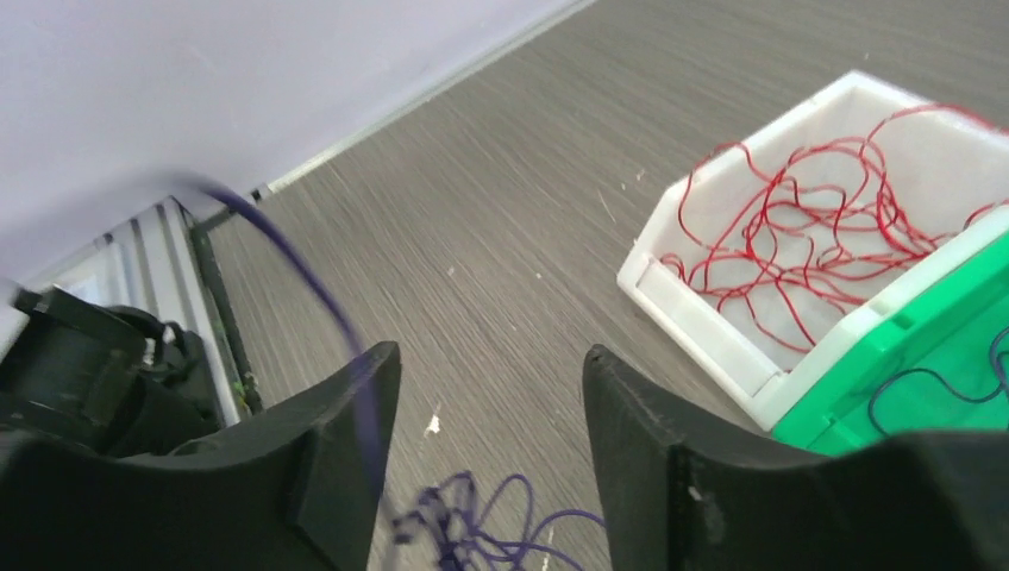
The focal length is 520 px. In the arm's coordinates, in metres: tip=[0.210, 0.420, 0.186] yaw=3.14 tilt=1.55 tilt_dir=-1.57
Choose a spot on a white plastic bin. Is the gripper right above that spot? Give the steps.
White plastic bin: pixel (947, 155)
Spot straight below the gripper: (567, 514)
Offset right in the picture ≈ 0.225 m
Offset up in the picture ≈ 0.141 m
Picture right, in the arm's axes = (cos(yaw), sin(yaw)) = (cos(3.14), sin(3.14)) = (-1.000, 0.002)
Picture up, in the arm's axes = (-sin(yaw), cos(yaw)) = (-0.002, -1.000)
Move = offset right · picture right + offset up · picture up = 0.225 · (-1.000, 0.002) + 0.141 · (-0.002, -1.000) = (-0.225, -0.141) m
Goal = tip + move = (0.210, 0.420) + (-0.225, -0.141) = (-0.015, 0.279) m
Length of the move = √((-0.225)² + (-0.141)²) = 0.266 m
Lined up (within 0.02 m)? 0.266 ≥ 0.02, so no
